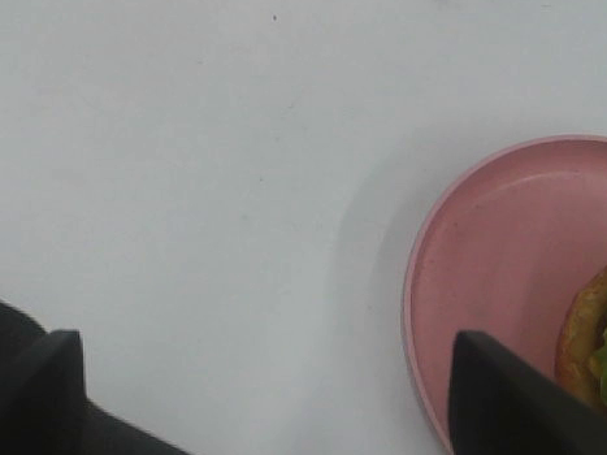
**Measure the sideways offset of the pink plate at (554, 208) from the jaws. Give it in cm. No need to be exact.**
About 16 cm right.

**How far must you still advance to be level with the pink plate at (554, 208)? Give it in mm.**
About 224 mm.

